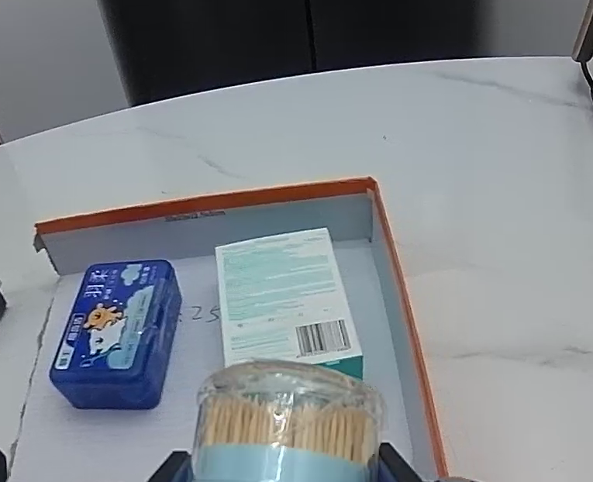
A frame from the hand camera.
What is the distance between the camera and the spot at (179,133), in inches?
20.6 in
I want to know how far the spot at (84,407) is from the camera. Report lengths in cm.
30.3 cm
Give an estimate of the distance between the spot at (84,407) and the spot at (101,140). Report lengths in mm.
312 mm
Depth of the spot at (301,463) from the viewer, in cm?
10.8 cm
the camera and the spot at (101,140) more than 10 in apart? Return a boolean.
true
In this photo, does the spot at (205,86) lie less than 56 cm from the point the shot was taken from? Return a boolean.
false
